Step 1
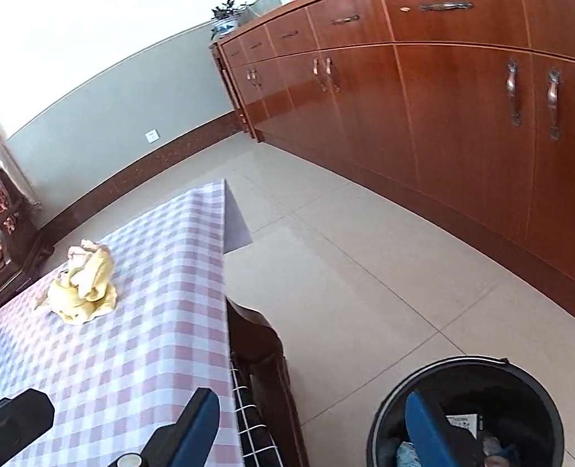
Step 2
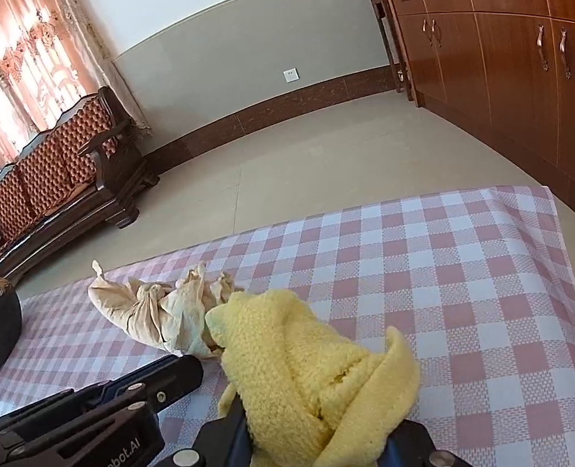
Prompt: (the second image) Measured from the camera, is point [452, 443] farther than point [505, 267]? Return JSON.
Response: {"estimate": false}

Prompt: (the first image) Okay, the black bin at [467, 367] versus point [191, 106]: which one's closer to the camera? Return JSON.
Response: {"estimate": "black bin at [467, 367]"}

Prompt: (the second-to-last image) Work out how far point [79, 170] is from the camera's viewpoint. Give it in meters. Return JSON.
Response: {"estimate_m": 2.322}

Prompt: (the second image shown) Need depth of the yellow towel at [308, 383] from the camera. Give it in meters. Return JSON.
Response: {"estimate_m": 0.090}

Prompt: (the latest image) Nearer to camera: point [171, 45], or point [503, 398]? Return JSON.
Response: {"estimate": "point [503, 398]"}

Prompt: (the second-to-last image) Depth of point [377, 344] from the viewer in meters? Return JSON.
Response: {"estimate_m": 0.723}

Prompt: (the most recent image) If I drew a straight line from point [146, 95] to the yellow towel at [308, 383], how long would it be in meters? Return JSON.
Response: {"estimate_m": 2.554}

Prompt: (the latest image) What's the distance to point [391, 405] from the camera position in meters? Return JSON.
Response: {"estimate_m": 0.081}

